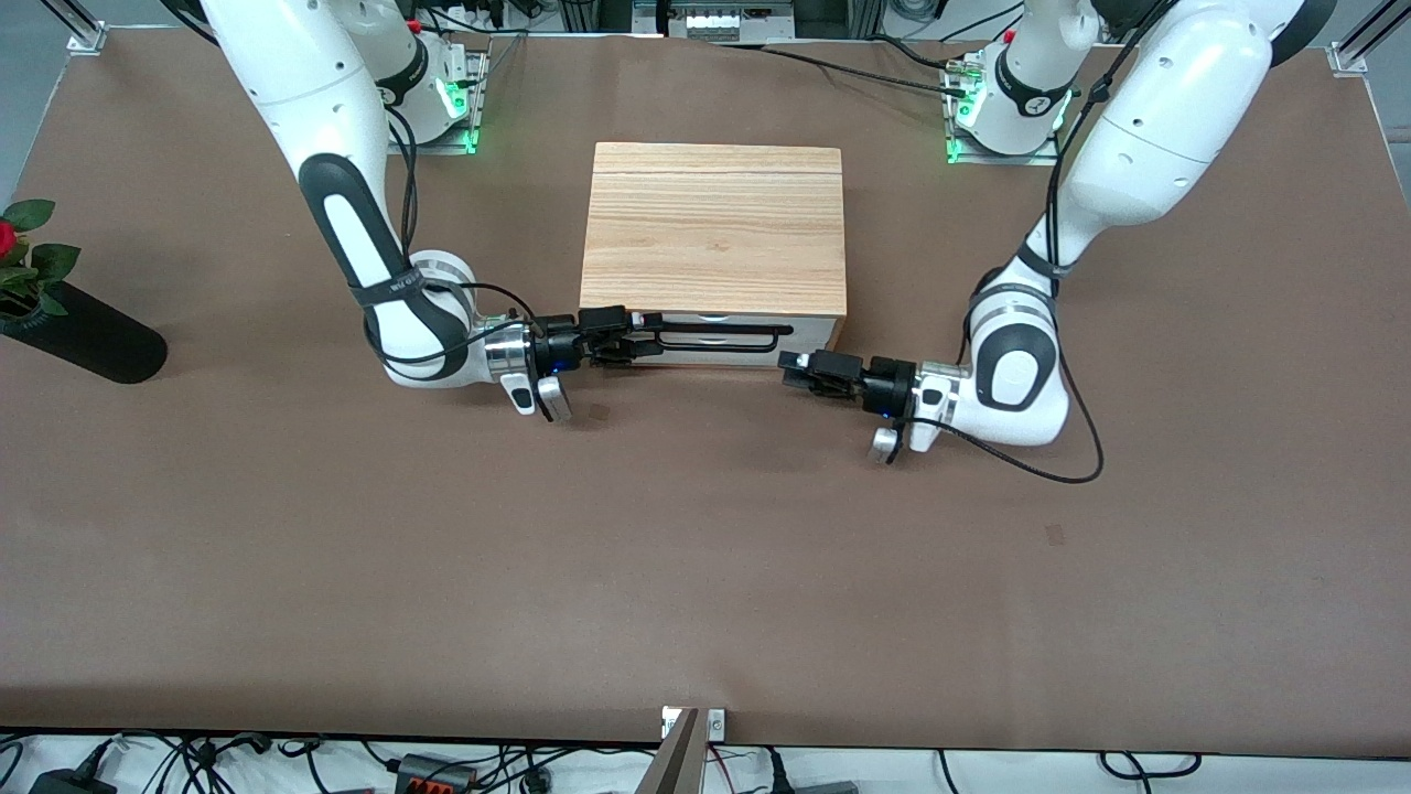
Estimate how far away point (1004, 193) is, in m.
1.232
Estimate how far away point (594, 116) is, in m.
1.291
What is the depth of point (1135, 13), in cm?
66.3
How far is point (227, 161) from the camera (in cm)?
126.8
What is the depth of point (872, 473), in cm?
107.9
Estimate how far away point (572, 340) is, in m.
0.917
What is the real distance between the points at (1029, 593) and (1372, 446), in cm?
59.5
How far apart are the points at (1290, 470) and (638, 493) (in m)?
0.978
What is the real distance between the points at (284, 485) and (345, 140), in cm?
61.0
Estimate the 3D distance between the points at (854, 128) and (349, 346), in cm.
93.2
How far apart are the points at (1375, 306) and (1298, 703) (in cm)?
65.9
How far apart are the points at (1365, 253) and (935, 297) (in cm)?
73.5
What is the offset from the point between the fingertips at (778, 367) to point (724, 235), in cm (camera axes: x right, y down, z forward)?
-7.2, -17.8, 0.6
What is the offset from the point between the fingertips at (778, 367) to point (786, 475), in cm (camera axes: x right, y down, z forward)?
2.4, 15.7, 12.1
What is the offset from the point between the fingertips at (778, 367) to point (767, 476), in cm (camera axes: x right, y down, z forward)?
-0.4, 15.9, 12.1
